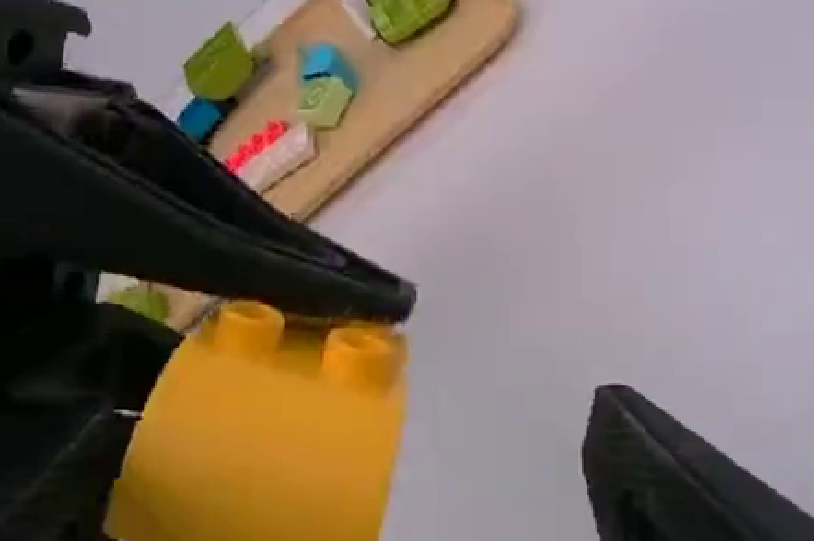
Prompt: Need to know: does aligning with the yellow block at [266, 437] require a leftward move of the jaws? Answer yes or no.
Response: Yes

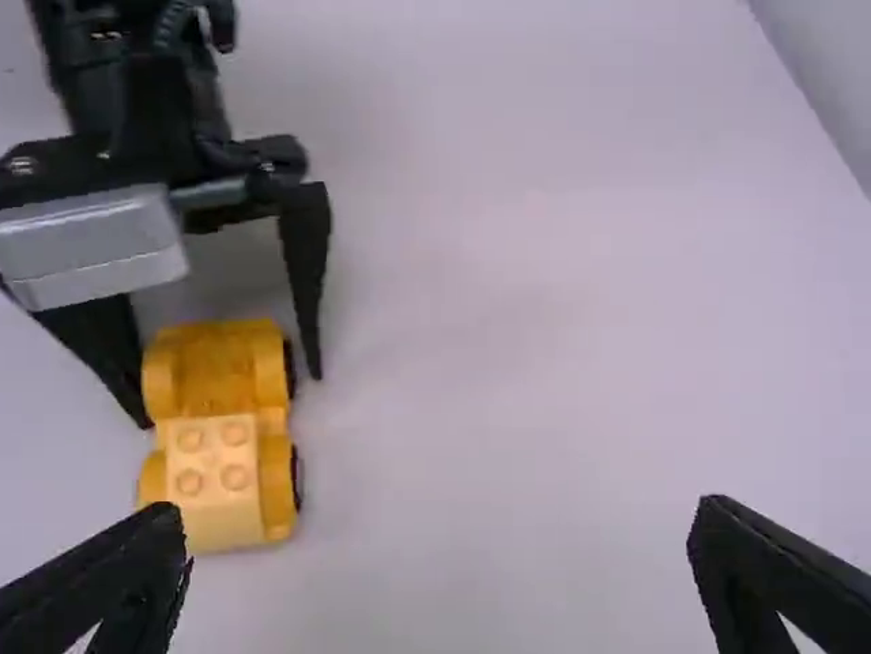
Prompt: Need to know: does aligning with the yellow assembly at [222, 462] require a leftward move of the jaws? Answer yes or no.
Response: Yes

